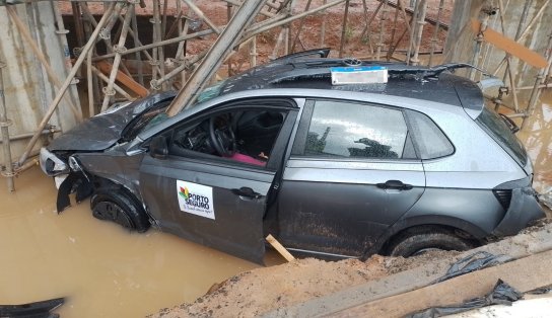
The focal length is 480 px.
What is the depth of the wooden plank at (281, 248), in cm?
379.7
